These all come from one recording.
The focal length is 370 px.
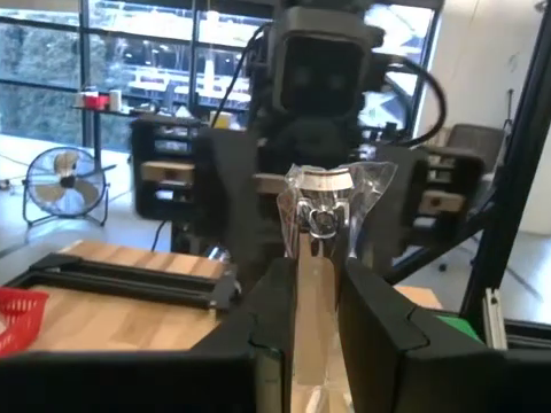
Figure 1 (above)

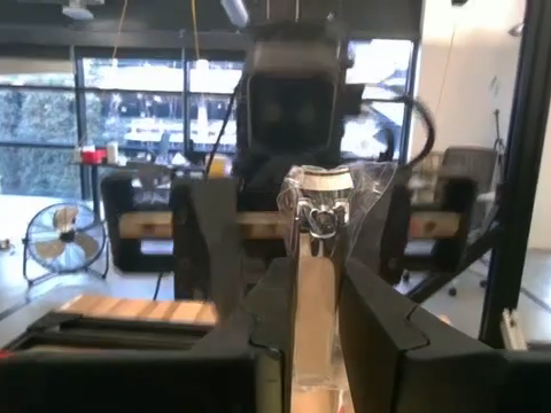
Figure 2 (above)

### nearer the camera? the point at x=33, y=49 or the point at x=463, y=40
the point at x=463, y=40

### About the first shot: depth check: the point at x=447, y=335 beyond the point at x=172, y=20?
no

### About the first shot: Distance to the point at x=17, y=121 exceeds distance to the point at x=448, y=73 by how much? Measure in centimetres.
roughly 89.9 centimeters

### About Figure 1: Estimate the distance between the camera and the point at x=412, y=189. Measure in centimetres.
roughly 18.6 centimeters

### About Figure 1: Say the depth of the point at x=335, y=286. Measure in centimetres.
roughly 10.4 centimeters

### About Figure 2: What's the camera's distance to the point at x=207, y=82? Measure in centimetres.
roughly 423.6 centimeters

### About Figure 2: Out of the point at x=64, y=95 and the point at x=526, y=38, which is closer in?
the point at x=526, y=38

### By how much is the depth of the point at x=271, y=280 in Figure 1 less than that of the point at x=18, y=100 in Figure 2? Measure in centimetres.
441.2 centimeters

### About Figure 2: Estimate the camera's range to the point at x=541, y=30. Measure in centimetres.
roughly 46.6 centimeters

